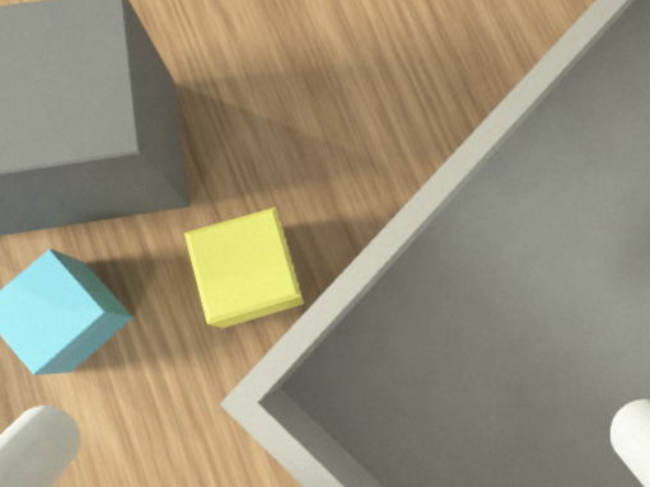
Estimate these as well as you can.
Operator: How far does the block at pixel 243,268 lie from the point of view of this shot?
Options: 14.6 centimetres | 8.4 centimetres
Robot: 14.6 centimetres
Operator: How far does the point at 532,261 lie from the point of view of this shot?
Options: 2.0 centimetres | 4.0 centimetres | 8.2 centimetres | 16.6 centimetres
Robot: 16.6 centimetres
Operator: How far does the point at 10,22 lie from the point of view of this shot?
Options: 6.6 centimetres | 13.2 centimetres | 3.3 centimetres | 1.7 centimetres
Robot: 13.2 centimetres
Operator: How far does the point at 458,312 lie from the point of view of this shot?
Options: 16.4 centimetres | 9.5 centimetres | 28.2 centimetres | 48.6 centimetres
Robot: 16.4 centimetres
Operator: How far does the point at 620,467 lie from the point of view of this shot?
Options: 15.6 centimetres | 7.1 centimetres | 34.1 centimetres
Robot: 15.6 centimetres
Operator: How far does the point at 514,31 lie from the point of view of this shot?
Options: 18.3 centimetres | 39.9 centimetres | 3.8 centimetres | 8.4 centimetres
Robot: 18.3 centimetres
